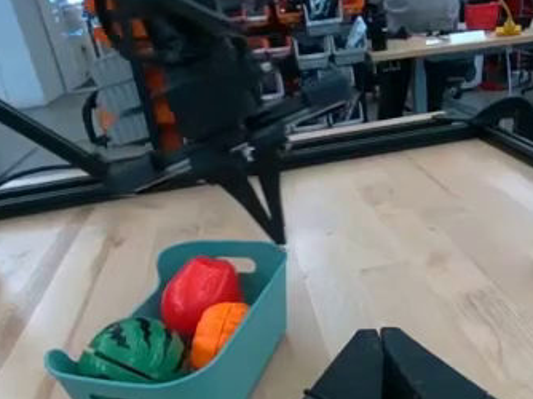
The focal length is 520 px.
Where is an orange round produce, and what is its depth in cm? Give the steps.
Location: (222, 316)
Endpoints: (191, 361), (233, 302)
Apparent size = sqrt((233 - 191)^2 + (361 - 302)^2) = 72 px
Physical size: about 4.1 cm
Depth = focal length * physical size / apparent size = 520 * 4.1 / 72 = 29.6 cm
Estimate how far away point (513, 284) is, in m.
0.39
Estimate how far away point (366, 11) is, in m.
2.07
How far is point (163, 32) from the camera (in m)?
0.30
